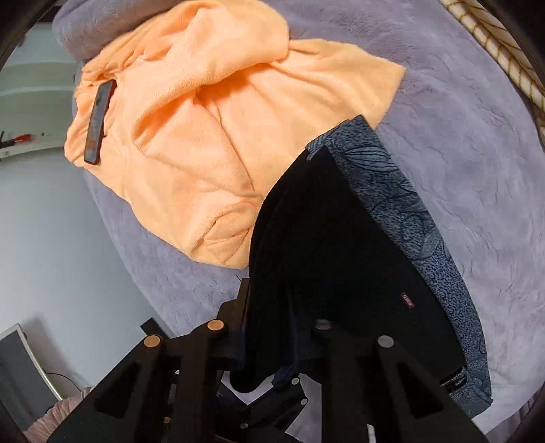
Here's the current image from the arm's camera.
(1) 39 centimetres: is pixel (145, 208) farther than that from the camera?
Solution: no
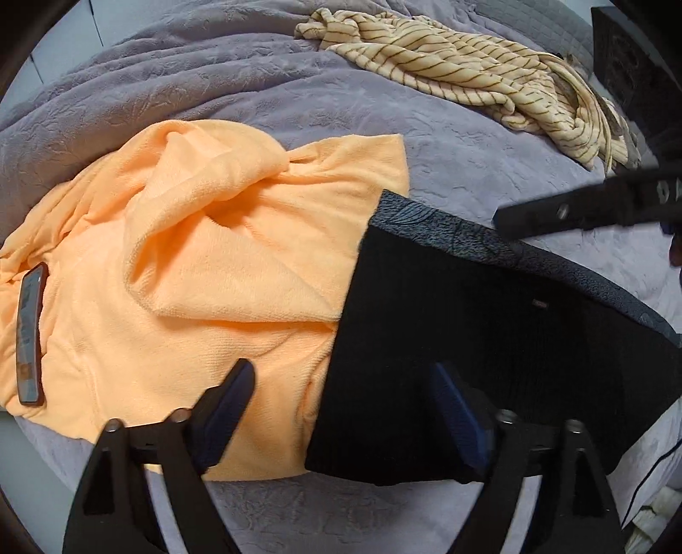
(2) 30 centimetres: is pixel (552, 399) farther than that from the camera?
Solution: no
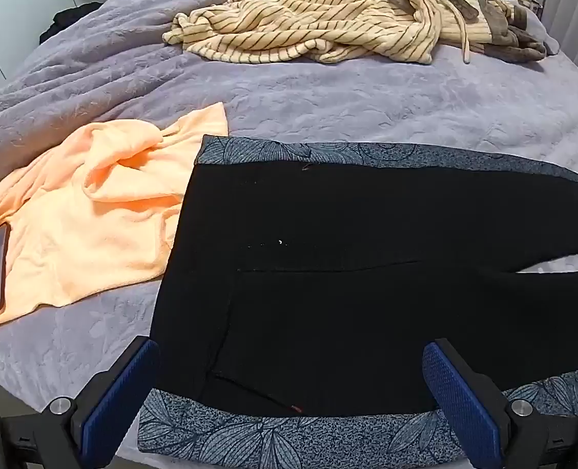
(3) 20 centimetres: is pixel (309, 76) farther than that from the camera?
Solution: yes
